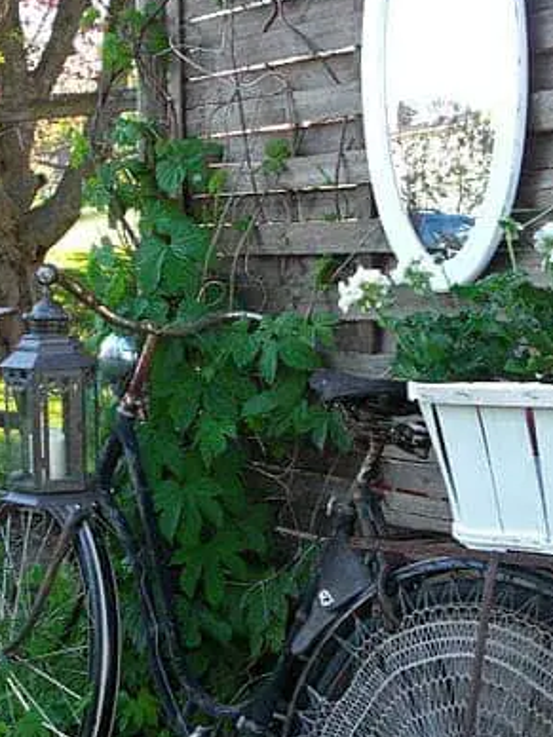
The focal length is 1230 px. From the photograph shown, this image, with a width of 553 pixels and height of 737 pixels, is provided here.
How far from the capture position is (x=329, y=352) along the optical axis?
3036mm

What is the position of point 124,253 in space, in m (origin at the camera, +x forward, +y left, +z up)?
(3.27, 0.40, 0.30)

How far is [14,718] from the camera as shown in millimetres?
3061

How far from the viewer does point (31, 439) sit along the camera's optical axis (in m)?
2.88

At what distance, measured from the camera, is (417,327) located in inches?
83.7

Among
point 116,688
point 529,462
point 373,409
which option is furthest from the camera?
point 116,688

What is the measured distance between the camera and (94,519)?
293cm

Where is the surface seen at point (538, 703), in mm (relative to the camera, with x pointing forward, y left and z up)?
(2118, -458, -586)

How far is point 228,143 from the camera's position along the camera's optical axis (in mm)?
3288

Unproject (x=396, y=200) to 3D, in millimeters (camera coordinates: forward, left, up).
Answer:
(2724, -264, 369)

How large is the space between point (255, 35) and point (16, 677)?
1.72 meters

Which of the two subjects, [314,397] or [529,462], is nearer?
[529,462]

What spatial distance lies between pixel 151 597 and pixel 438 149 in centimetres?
123

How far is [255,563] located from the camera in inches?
128

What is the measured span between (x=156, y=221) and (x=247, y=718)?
1.31 meters

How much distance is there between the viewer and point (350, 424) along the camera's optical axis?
2485 mm

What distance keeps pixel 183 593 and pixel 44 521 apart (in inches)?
15.9

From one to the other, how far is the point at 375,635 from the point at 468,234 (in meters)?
0.84

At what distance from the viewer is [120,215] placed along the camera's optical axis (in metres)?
3.30

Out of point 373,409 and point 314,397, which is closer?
point 373,409

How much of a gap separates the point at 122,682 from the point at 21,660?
0.26 metres

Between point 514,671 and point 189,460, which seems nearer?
point 514,671

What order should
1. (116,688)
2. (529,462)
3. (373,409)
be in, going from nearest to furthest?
1. (529,462)
2. (373,409)
3. (116,688)
